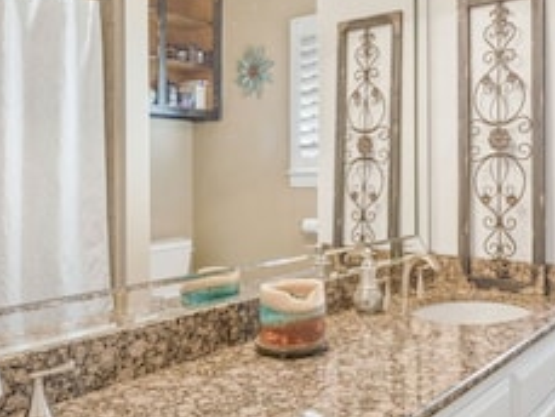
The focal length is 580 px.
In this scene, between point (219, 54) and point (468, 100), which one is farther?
point (468, 100)

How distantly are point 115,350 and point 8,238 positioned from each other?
0.94ft

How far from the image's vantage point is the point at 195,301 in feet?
4.51

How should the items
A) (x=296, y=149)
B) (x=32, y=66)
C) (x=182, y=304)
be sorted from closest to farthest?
1. (x=32, y=66)
2. (x=182, y=304)
3. (x=296, y=149)

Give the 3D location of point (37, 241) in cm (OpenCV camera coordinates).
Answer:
(-43, 5, 115)

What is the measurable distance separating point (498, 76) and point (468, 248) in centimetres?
62

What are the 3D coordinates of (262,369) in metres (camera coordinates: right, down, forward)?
(-0.02, 0.33, 1.24)

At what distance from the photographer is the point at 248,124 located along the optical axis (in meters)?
1.51

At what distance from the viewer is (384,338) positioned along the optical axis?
1.46 m

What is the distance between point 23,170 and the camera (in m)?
1.12

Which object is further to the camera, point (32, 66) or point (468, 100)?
point (468, 100)

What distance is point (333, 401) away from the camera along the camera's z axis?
3.50 ft

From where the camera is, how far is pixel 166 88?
1324 millimetres

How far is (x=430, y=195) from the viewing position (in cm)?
210

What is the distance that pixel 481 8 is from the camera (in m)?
1.91

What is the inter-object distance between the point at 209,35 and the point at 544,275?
4.25 feet

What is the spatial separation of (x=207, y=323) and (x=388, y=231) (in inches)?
34.7

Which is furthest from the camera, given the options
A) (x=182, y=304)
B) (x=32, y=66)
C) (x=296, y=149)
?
(x=296, y=149)

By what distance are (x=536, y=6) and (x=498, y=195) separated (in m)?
0.64

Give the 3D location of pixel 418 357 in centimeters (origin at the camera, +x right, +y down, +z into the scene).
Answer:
(33, 33, 129)

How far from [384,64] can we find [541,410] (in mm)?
1196

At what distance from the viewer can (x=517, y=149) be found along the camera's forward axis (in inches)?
73.2
